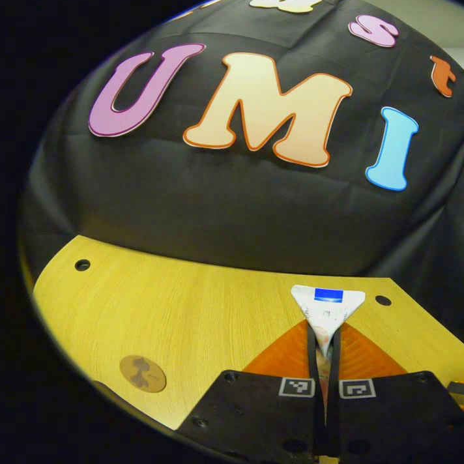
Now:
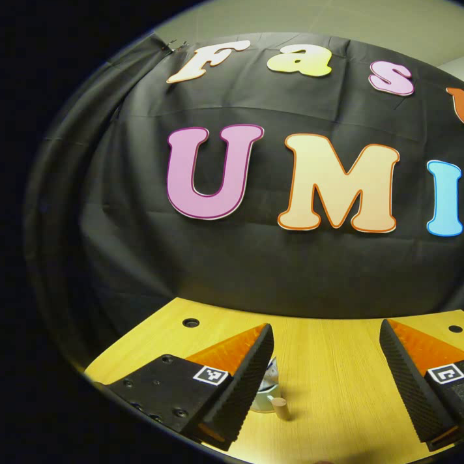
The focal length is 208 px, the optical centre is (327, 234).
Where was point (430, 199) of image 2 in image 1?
[376, 144]
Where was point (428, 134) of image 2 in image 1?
[393, 83]
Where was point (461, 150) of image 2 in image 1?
[424, 109]
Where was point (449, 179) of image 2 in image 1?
[403, 130]
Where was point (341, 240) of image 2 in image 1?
[257, 167]
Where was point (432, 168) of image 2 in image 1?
[386, 114]
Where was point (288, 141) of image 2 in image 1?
[227, 57]
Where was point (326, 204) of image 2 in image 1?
[246, 122]
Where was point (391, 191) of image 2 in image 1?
[331, 124]
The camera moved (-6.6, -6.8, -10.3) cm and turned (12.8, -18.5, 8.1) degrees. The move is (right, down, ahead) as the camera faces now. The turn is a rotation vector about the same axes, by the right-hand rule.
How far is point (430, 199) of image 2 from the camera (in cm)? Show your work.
Match in image 1: (376, 144)
Lens distortion: too large to triangulate
Depth ≈ 61.4 cm
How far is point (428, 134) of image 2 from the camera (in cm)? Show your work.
Match in image 1: (393, 83)
Lens distortion: too large to triangulate
Depth ≈ 58.5 cm
